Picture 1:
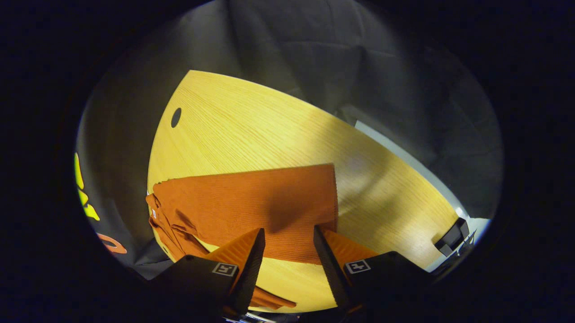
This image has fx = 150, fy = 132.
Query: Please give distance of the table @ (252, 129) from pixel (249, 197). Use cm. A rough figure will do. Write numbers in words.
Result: Nine centimetres.
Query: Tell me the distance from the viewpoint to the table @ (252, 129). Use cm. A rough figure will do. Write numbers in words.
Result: Sixteen centimetres.
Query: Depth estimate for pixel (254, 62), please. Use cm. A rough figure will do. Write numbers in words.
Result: Forty-three centimetres.
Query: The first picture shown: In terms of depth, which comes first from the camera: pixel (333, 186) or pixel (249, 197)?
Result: Pixel (333, 186).
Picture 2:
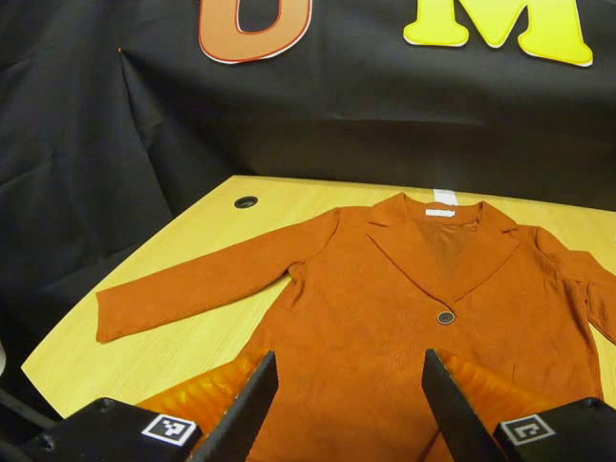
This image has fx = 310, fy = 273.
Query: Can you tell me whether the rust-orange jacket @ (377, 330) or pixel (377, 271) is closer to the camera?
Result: The rust-orange jacket @ (377, 330).
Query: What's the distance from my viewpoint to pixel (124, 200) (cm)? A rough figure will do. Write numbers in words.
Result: Seventy-eight centimetres.
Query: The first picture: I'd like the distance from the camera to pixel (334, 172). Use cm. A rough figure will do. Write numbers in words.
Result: Thirteen centimetres.
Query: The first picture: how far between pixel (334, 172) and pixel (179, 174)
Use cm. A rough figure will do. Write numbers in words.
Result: Twenty-nine centimetres.
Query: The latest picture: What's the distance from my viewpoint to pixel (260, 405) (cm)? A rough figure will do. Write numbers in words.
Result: Eleven centimetres.
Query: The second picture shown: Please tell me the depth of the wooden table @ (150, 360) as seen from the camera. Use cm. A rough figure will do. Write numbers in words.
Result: Thirty-two centimetres.
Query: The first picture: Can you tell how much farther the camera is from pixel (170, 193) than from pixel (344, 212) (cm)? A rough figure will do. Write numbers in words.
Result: Thirteen centimetres.
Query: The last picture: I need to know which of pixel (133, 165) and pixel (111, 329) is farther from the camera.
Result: Pixel (133, 165).
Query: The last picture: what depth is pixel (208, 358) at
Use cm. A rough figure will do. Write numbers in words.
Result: Thirty-three centimetres.
